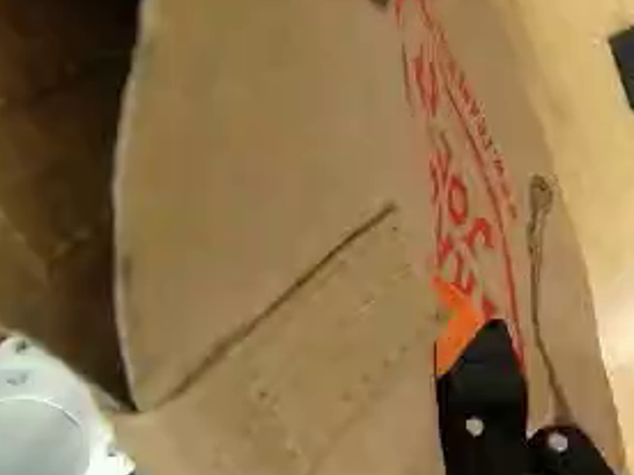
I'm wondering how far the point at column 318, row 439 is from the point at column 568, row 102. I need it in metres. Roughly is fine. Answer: roughly 0.36 m
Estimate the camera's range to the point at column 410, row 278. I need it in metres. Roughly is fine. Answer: Around 0.09 m.
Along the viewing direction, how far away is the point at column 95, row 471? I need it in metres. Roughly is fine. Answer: Roughly 0.65 m from the viewpoint.
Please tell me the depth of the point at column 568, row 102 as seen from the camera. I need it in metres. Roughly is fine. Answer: Approximately 0.37 m.
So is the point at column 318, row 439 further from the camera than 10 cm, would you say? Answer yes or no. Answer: no
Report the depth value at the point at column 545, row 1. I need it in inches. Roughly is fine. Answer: Its depth is about 14 in.
